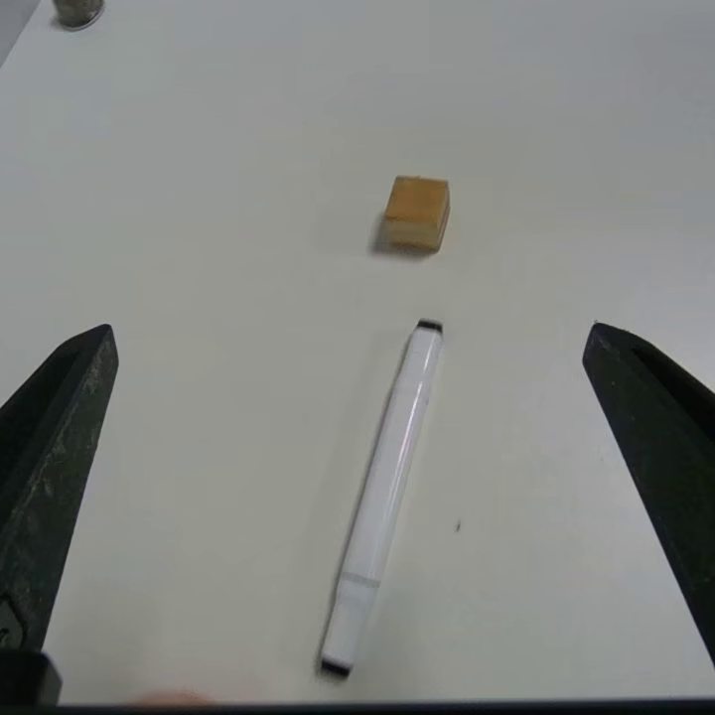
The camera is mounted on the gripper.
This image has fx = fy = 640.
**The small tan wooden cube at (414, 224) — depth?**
~30.2 centimetres

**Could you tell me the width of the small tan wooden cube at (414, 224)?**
~2.9 centimetres

